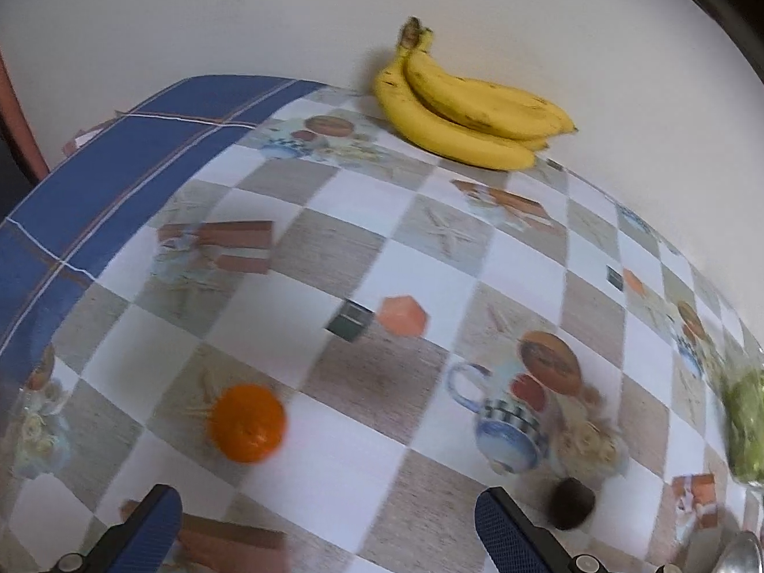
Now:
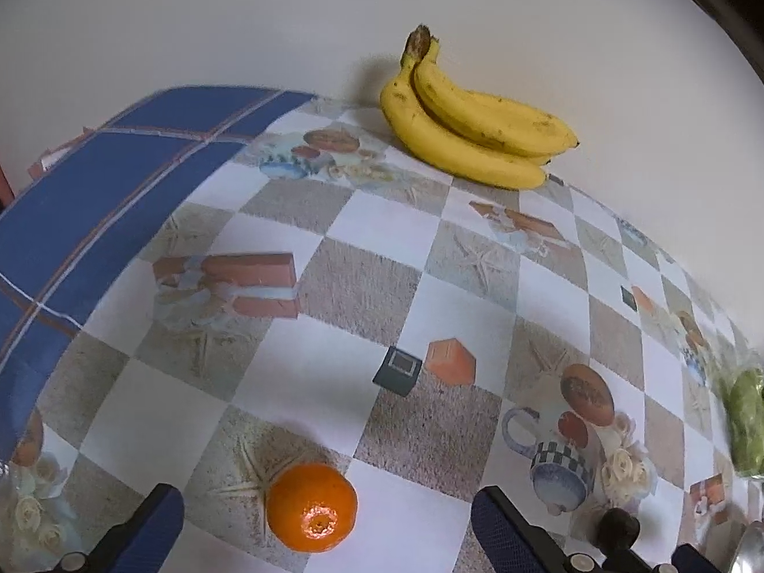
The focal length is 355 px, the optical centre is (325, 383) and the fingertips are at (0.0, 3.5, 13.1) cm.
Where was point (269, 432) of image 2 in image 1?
[231, 364]
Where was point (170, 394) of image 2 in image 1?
[157, 332]
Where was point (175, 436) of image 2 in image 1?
[156, 364]
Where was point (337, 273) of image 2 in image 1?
[310, 238]
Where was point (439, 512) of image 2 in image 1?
[371, 448]
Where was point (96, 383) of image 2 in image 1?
[101, 323]
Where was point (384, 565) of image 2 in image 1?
[313, 490]
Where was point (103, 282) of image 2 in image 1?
[116, 244]
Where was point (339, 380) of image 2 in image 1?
[294, 325]
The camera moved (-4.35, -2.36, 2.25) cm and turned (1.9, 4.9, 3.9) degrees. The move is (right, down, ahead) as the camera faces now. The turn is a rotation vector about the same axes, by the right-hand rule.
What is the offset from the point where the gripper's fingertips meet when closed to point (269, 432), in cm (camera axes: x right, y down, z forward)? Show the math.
Same point in image 1: (231, 364)
Lens distortion: small
With the camera's turn undone = (231, 364) rotated by (-1.9, -4.9, -3.9) degrees = (197, 383)
Disparity in x = 197 - 269 = -72 px
Pixels from centre = 197 - 325 = -128 px
Depth = (focal length · move right - pixels from centre · move ahead) / disparity = (355 · (-4.35) - (-128) · 2.25) / (-72) = (-1544.25 - (-288)) / (-72) = -1256.25 / (-72) = 17.4 cm
Right of the camera = (x - centre x) · depth / focal length = (269 - 325) · 17.4 / 355 = -2.7 cm
Down from the camera = (y - centre y) · depth / focal length = (432 - 383) · 17.4 / 355 = 2.4 cm
Offset = (right, down, depth) - fingertips = (-2.7, 2.4, 17.4) - (0.0, 3.5, 13.1) = (-2.7, -1.1, 4.3) cm
Between the fingers? no
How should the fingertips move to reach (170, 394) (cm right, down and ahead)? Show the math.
Same point in image 1: (157, 332)
Lens distortion: too large to triangulate
Depth by eye ≈ 17.1 cm
Right of the camera ≈ -8.0 cm
Down from the camera ≈ 0.6 cm
Offset = (right, down, depth) - fingertips = (-8.0, 0.6, 17.1) - (0.0, 3.5, 13.1) = (-8.0, -2.9, 4.0) cm
Between the fingers? no
